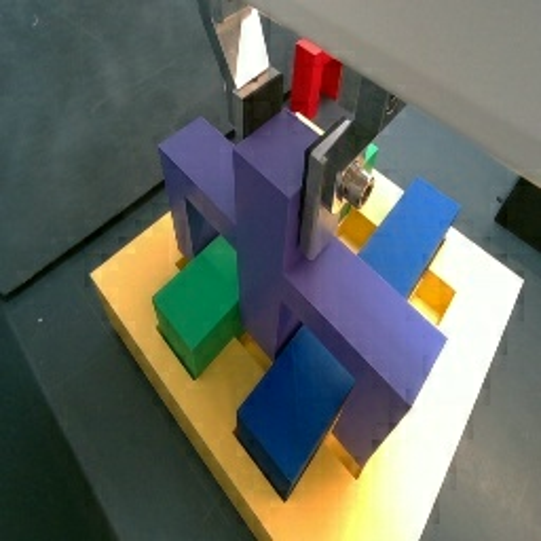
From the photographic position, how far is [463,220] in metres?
0.358

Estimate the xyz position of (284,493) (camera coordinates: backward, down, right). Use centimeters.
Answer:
(-16.3, 8.2, 1.0)

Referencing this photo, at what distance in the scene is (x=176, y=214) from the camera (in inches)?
8.12

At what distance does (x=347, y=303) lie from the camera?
0.453ft

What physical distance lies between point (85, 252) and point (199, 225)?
166mm

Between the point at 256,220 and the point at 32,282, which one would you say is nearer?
the point at 256,220

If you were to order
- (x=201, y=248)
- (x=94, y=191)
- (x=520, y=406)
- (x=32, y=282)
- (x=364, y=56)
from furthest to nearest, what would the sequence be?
(x=94, y=191) → (x=32, y=282) → (x=520, y=406) → (x=201, y=248) → (x=364, y=56)

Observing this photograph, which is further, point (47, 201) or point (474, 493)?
point (47, 201)

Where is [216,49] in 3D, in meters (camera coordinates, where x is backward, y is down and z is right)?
(-0.125, -0.064, -0.018)

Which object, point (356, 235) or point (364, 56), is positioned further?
point (356, 235)

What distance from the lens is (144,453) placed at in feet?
0.754

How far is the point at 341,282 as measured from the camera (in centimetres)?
14.3

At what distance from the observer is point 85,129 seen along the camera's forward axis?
30.9 cm

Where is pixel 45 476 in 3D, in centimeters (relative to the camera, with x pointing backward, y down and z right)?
(-18.3, 8.6, -12.2)

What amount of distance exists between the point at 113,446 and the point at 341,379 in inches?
6.49

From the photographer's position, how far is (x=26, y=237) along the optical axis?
285 millimetres

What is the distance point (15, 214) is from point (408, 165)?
1.344 feet

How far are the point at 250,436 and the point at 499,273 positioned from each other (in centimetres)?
21.8

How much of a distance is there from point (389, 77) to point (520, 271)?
35.2 cm

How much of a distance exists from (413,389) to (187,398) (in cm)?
12.8

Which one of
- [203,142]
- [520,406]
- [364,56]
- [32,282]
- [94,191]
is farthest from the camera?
[94,191]

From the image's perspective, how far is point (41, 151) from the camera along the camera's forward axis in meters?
0.289

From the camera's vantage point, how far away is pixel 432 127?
1.443ft
